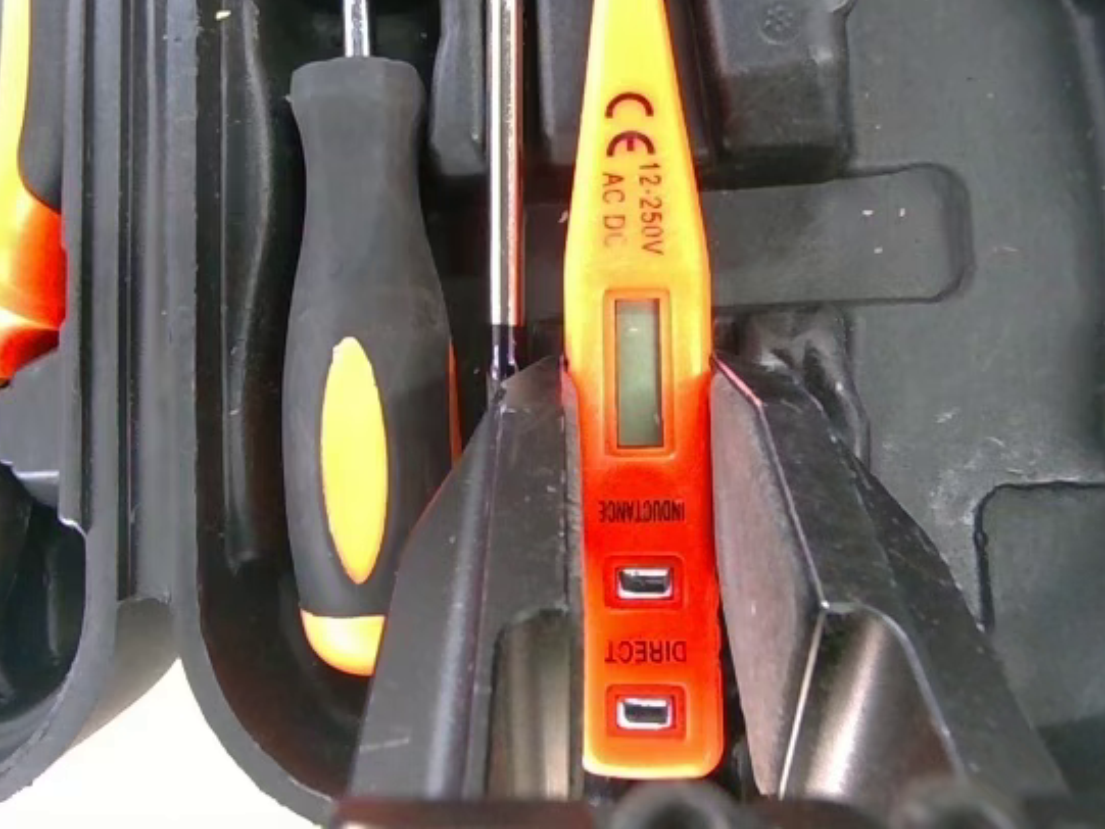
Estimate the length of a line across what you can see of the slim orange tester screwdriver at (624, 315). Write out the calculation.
Actual span: about 1.7 cm
Endpoints: (565, 317), (709, 313)
Span in the image = sqrt((709 - 565)^2 + (317 - 313)^2) = 144 px
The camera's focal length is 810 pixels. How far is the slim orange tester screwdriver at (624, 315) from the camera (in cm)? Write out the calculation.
Distance from the camera = focal length * actual span / span in the image = 810 * 1.7 / 144 = 9.6 cm
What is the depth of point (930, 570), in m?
0.06
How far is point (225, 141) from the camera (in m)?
0.11
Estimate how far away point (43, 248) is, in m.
0.11
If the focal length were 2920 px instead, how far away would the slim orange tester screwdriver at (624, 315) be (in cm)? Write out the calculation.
Distance from the camera = focal length * actual span / span in the image = 2920 * 1.7 / 144 = 34.5 cm
